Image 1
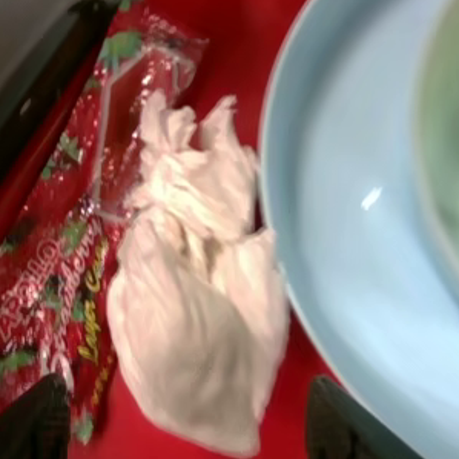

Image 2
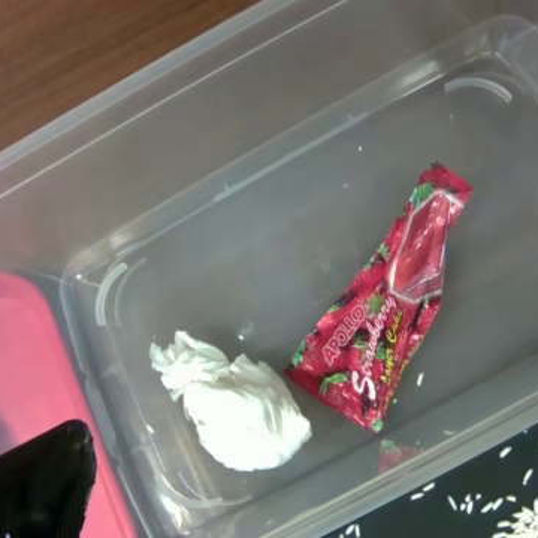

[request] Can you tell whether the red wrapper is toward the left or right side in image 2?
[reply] right
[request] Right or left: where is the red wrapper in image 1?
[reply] left
